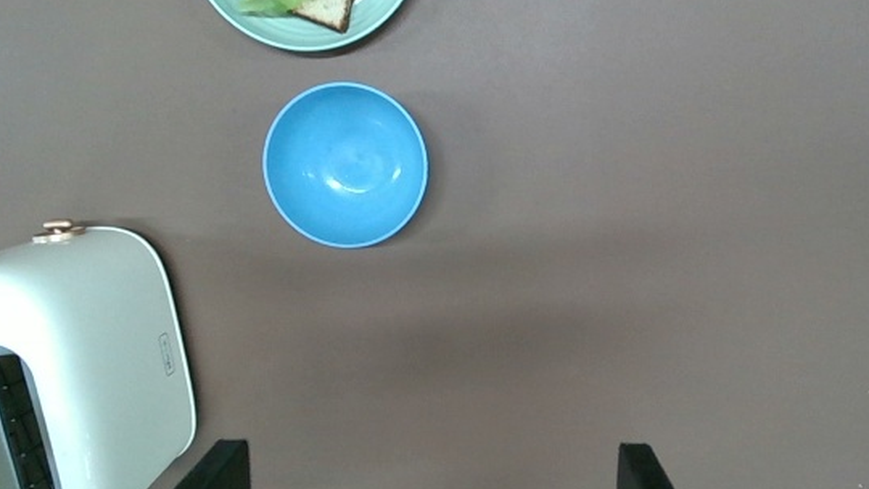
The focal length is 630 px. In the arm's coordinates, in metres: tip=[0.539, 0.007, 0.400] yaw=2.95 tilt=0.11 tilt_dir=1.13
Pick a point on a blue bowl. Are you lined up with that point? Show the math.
Blue bowl: pixel (345, 150)
Spot straight below the gripper: (477, 200)
Gap right in the image ≈ -0.115 m
Gap up in the image ≈ 0.049 m
Image right, in the arm's axes = (cos(yaw), sin(yaw)) = (cos(2.95), sin(2.95)) = (-0.982, 0.190)
Image up, in the arm's axes = (-sin(yaw), cos(yaw)) = (-0.190, -0.982)
Move = gap right × image right + gap up × image up = -0.115 × (-0.982, 0.190) + 0.049 × (-0.190, -0.982) = (0.104, -0.070) m
Goal = tip + move = (0.539, 0.007) + (0.104, -0.070) = (0.643, -0.063) m
Distance to move = √(0.104² + (-0.070)²) = 0.125 m
Lined up (within 0.02 m)? 0.125 ≥ 0.02, so no
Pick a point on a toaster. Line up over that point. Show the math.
Toaster: pixel (73, 365)
Spot straight below the gripper: (477, 200)
Gap right in the image ≈ -0.283 m
Gap up in the image ≈ -0.086 m
Image right, in the arm's axes = (cos(yaw), sin(yaw)) = (cos(2.95), sin(2.95)) = (-0.982, 0.190)
Image up, in the arm's axes = (-sin(yaw), cos(yaw)) = (-0.190, -0.982)
Move = gap right × image right + gap up × image up = -0.283 × (-0.982, 0.190) + (-0.086) × (-0.190, -0.982) = (0.294, 0.031) m
Goal = tip + move = (0.539, 0.007) + (0.294, 0.031) = (0.833, 0.038) m
Distance to move = √(0.294² + 0.031²) = 0.296 m
Lined up before the move (within 0.02 m)? 0.296 ≥ 0.02, so no
